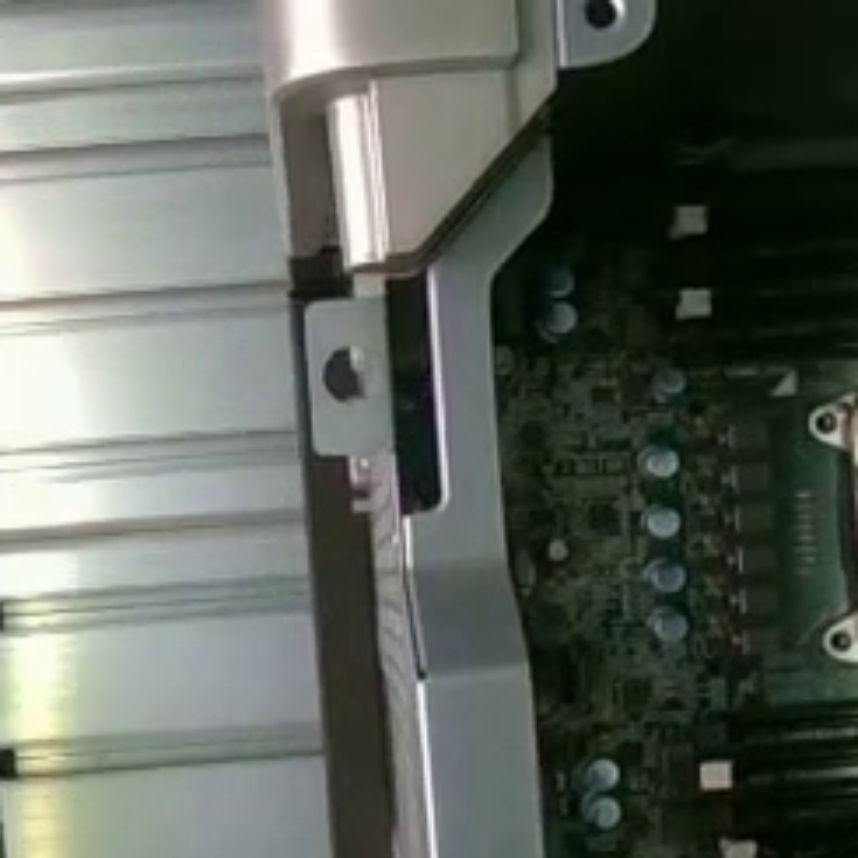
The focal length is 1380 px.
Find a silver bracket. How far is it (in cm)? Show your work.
Location: (344, 334)
Edge pixels: (348, 299), (348, 457)
Apparent span = 457 - 299 = 158 px
Physical span ≈ 2.5 cm
Depth = focal length · physical span / apparent span = 1380 · 2.5 / 158 = 21.8 cm
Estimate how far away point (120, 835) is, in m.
0.372
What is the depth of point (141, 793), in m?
0.371
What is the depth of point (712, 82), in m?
0.278
